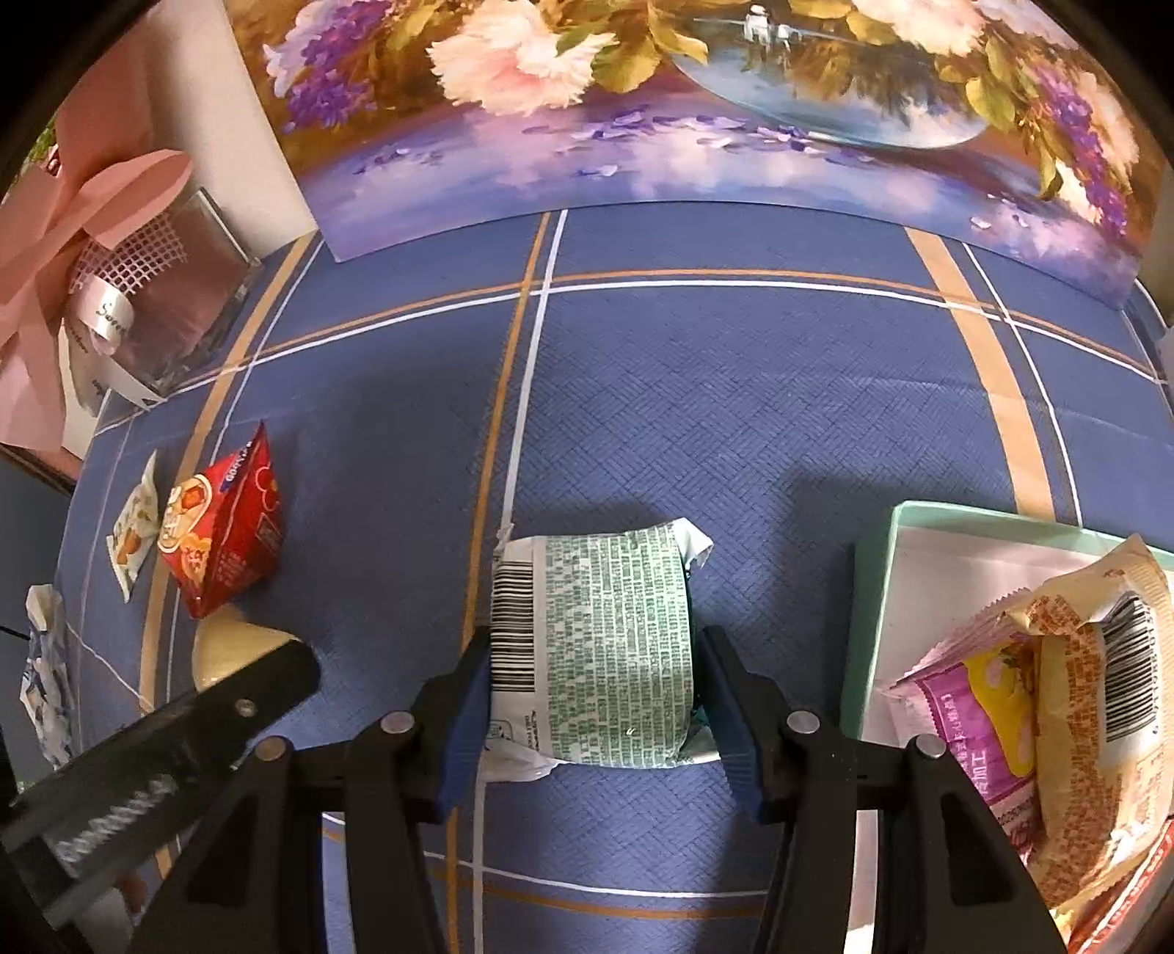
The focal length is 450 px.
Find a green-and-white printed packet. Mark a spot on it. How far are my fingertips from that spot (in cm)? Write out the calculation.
Where the fingertips would meet: at (598, 640), depth ~ 12.9 cm
Green-and-white printed packet: at (593, 657), depth ~ 10.1 cm
Forward = object depth - fingertip depth = 10.1 - 12.9 = -2.8 cm
Right of the fingertips ~ -0.1 cm
Down from the fingertips ~ -0.4 cm
Total distance = sqrt(forward**2 + right**2 + down**2) = sqrt((-2.8)**2 + (-0.1)**2 + (-0.4)**2) = 2.8 cm
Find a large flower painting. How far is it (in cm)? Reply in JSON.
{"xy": [405, 153], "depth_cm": 17.0}
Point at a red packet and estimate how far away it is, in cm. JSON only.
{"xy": [221, 518], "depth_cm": 11.6}
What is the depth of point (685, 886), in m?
0.10
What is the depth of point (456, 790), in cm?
7.0
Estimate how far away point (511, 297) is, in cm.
18.3
